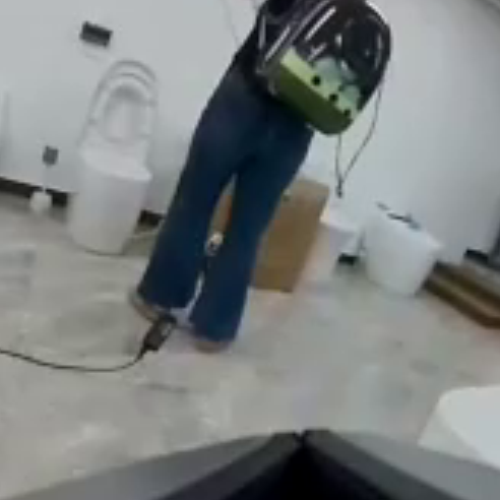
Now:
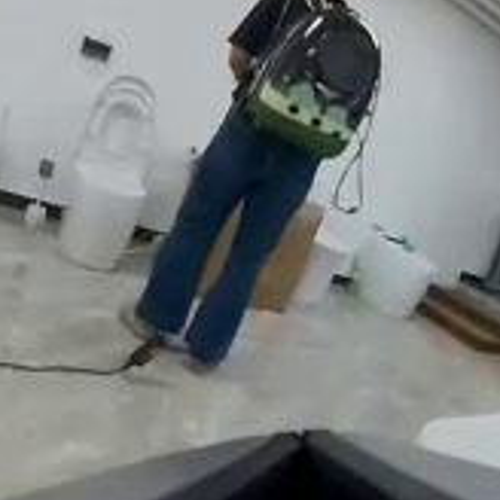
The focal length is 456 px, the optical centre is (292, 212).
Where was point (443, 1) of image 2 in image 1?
out of view
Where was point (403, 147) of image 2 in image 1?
[407, 125]
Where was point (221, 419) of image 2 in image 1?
[232, 399]
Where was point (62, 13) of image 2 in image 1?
[60, 0]
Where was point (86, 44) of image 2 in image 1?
[86, 29]
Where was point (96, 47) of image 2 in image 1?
[95, 32]
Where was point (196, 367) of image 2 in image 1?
[207, 347]
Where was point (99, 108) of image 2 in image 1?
[101, 93]
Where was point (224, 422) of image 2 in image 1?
[236, 402]
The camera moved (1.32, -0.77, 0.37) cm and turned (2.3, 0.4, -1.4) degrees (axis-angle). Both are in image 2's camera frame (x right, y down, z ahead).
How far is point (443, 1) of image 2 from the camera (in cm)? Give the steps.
Same point in image 1: out of view, so can't triangulate
Estimated depth ~ 333.0 cm
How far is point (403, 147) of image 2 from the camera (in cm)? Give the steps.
Same point in image 1: (407, 125)
Lens distortion: small
With the camera's turn undone = (407, 125) rotated by (-2.3, -0.4, 1.4) degrees = (405, 147)
Disparity in x = 405 - 403 = 2 px, too small to triangulate
Estimated depth ~ 350.2 cm
